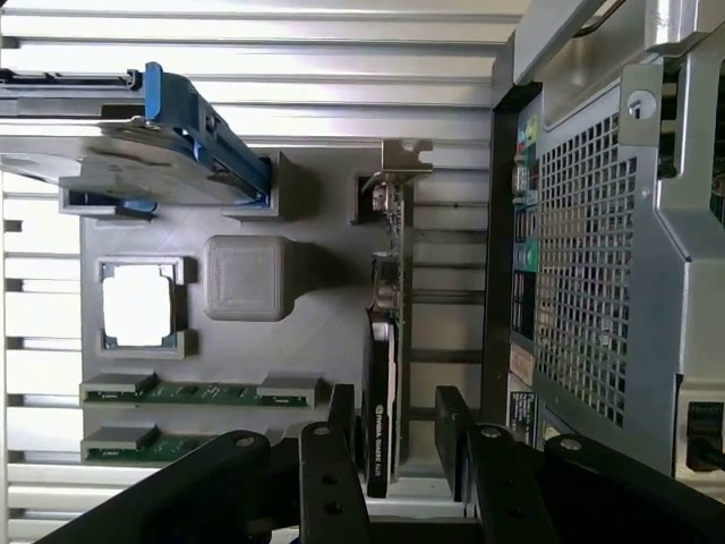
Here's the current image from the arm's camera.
(1) How far is the gpu at 384,375 from me, looking through this camera?
Solution: 22 centimeters
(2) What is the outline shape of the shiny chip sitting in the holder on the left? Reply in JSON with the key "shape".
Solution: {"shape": "square"}
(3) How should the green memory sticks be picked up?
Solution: Gently by the edges, avoiding the contacts.
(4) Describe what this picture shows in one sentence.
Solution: A black gripper reaches toward a graphics card standing in a grey holder that also carries other computer parts, with an open metal computer case to the right.
